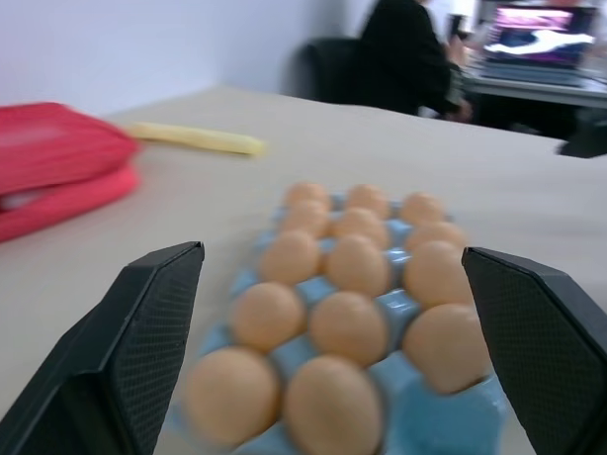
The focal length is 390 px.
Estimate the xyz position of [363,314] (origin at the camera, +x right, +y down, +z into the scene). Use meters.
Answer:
(0.029, 0.042, 0.191)

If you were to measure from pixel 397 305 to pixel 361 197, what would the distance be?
13.3 centimetres

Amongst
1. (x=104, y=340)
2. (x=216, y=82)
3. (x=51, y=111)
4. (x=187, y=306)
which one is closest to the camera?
(x=104, y=340)

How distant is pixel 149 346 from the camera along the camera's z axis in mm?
69

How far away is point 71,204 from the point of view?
0.37 m

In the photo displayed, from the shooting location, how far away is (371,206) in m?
0.31

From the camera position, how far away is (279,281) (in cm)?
24.4

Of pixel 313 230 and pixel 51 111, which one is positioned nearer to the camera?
pixel 313 230

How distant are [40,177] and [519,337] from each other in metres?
0.40

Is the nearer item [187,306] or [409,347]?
[187,306]

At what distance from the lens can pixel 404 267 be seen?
0.24 meters

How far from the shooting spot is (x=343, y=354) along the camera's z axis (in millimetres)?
181

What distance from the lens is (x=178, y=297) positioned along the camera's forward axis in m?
0.09

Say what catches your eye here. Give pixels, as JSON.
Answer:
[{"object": "lit screen", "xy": [540, 28]}]

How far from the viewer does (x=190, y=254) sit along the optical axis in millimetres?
94

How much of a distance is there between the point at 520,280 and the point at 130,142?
442 millimetres

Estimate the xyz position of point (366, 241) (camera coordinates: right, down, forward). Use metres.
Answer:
(0.039, 0.009, 0.246)

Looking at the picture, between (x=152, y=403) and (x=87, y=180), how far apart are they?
1.226ft
